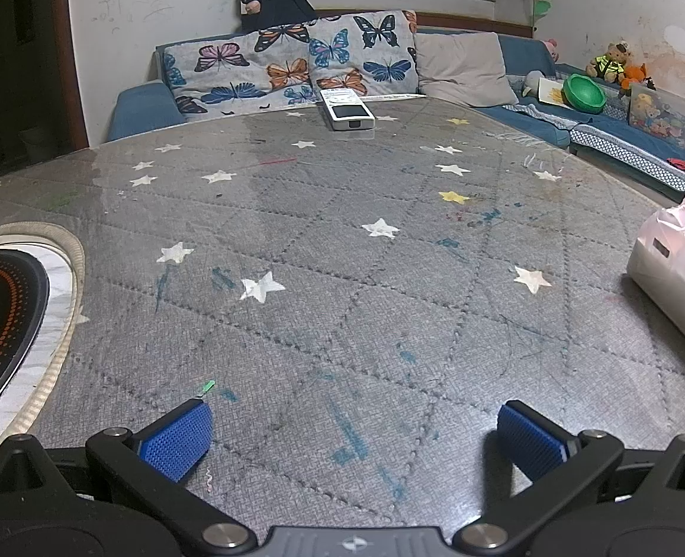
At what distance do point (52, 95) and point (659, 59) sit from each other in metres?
4.191

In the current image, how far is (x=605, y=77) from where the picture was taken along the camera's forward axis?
2.192m

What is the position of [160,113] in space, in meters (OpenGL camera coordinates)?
(-0.536, 0.488, -1.153)

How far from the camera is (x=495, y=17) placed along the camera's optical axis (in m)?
3.008

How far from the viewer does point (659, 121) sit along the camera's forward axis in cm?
184.5

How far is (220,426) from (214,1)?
83.96 inches

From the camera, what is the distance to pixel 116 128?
3.606 ft

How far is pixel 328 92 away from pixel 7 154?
3.424 metres

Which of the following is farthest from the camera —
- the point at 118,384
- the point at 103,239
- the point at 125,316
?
the point at 103,239

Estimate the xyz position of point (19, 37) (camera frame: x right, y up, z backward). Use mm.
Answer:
(-2453, 1857, -2285)

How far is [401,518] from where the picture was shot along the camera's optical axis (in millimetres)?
124

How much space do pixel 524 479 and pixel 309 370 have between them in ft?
0.311

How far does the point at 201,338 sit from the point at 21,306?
0.457 ft

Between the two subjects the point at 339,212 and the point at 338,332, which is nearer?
the point at 338,332

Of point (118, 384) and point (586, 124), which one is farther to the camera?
point (586, 124)

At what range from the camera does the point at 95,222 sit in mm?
297

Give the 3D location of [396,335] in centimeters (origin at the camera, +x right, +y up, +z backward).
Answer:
(2.4, -2.5, -19.5)

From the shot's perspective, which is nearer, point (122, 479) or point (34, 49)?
point (122, 479)

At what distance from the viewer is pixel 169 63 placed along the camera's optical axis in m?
1.581

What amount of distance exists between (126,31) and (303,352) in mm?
2054

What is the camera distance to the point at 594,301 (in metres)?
0.213

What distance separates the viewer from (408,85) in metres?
1.987

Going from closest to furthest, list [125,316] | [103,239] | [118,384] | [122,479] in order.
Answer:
[122,479] < [118,384] < [125,316] < [103,239]
